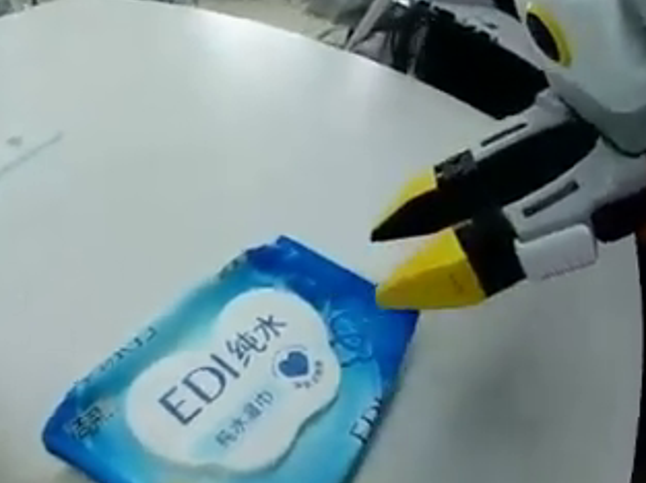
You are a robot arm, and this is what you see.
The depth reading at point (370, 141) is 44.3 cm.
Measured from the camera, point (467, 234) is 16.6 cm away.
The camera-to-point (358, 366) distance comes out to 20.9 cm.
